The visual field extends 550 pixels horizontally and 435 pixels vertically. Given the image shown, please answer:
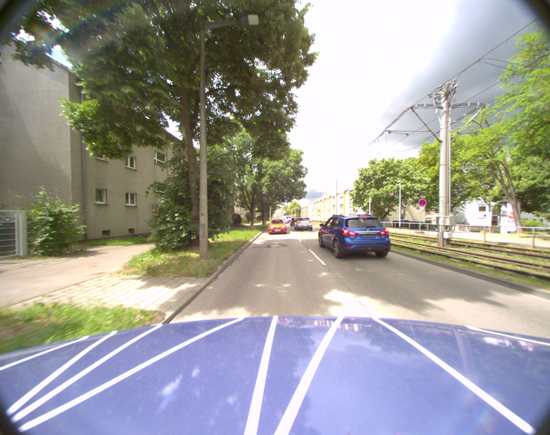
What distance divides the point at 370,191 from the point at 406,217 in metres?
11.5

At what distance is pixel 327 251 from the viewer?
8.85 metres

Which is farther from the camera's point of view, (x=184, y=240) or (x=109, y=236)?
(x=109, y=236)

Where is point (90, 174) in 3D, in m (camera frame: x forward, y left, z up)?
(11.40, 10.93, 2.68)

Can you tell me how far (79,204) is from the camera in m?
10.8

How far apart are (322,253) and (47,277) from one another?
30.2 feet

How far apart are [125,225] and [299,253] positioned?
41.5 ft

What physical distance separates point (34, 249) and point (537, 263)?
18.3 m

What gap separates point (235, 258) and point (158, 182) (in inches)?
543

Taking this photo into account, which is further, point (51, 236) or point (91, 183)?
point (91, 183)

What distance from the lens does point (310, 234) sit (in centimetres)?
1910

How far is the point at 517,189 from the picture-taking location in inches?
856

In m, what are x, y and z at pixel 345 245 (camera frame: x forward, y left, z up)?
(6.17, -2.21, -0.81)

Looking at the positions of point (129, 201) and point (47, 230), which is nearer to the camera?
point (47, 230)

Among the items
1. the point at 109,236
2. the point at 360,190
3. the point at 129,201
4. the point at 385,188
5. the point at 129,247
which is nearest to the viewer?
the point at 129,247

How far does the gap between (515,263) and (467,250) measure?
8.43 feet

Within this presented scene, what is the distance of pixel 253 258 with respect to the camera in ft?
26.7

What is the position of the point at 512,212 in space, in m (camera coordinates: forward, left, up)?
(17.73, -21.72, 0.65)

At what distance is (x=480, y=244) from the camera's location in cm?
1136

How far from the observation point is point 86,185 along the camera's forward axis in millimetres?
11202

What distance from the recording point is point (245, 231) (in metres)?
19.1

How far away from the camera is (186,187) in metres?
8.80

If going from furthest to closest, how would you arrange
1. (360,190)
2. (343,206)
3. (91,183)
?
1. (343,206)
2. (360,190)
3. (91,183)
